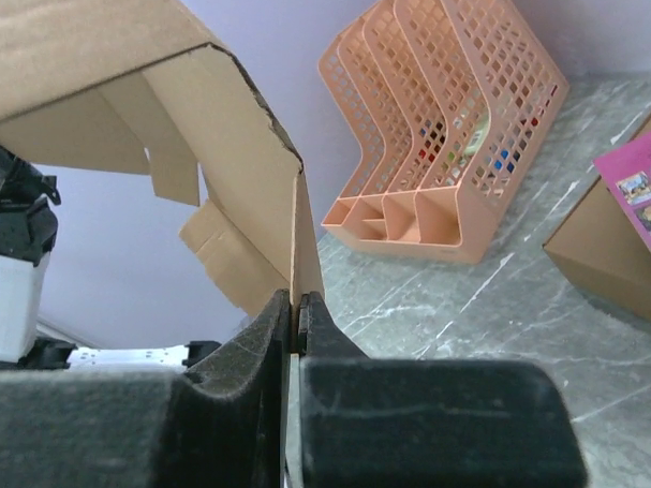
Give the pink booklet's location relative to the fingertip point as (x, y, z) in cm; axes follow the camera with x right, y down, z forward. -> [25.9, -8.1, 19.8]
